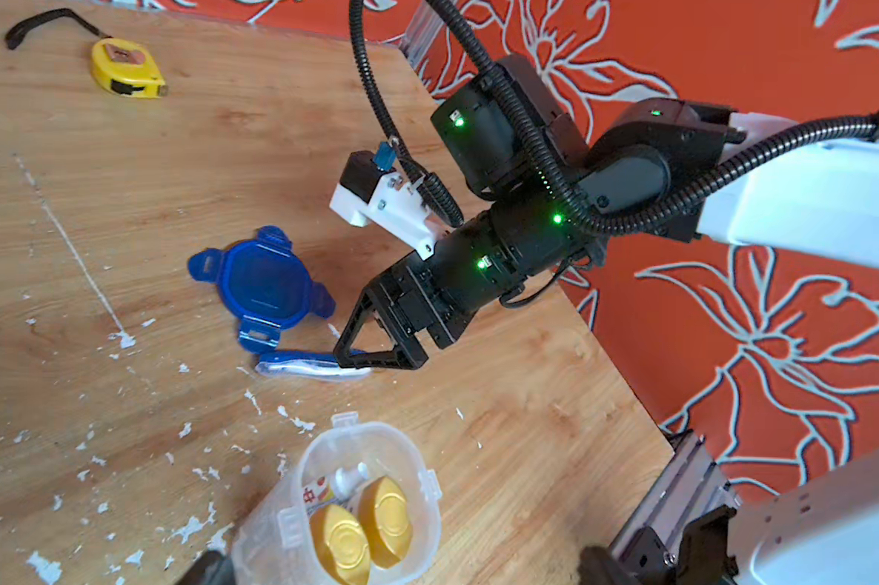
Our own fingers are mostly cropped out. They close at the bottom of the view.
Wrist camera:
distance from camera to the blue lid seen at (257, 272) = 44.9 centimeters
the blue lid seen at (257, 272) horizontal side vs hand = left
